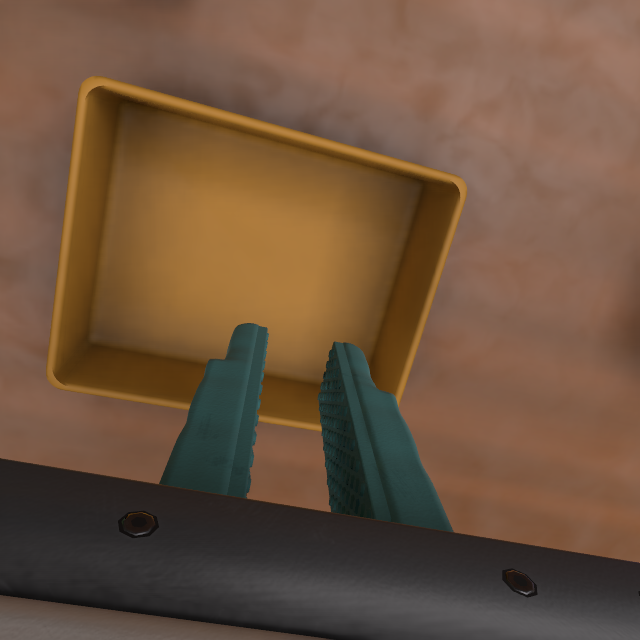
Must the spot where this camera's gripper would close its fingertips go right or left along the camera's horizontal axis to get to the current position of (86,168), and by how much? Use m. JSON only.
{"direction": "left", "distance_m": 0.085}

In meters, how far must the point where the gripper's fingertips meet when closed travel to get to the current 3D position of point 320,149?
0.10

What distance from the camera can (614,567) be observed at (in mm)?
78

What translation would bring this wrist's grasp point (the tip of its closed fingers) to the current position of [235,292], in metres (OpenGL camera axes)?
(-0.035, 0.030, -0.090)

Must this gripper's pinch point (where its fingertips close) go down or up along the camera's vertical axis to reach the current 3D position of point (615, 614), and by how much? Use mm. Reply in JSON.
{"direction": "down", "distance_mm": 23}

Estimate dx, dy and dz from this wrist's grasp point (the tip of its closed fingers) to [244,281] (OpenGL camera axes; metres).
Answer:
(-0.031, 0.036, -0.089)

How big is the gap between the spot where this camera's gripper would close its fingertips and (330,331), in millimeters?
105

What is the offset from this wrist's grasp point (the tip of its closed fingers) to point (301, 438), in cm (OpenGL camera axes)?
(-0.2, -5.5, -12.6)

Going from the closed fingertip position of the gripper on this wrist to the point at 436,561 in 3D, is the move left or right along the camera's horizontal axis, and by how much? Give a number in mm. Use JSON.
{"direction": "right", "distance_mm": 25}

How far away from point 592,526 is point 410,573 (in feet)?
1.20

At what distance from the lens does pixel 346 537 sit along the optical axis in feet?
0.23

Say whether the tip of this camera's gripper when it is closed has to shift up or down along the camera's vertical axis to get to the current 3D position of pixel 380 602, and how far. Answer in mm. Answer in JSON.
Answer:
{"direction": "down", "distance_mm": 17}

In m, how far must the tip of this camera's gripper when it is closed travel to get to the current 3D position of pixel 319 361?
0.11

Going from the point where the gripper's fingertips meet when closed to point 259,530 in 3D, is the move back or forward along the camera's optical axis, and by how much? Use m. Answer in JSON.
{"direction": "back", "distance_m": 0.117}

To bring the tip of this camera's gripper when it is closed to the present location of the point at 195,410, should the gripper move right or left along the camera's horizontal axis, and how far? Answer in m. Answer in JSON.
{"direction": "left", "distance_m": 0.018}

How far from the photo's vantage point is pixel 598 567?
0.251 ft

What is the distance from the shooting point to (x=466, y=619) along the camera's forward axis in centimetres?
6.1

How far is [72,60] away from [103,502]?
237 millimetres

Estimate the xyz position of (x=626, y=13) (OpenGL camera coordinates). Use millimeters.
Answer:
(155, 155, -262)

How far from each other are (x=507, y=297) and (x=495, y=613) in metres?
0.26
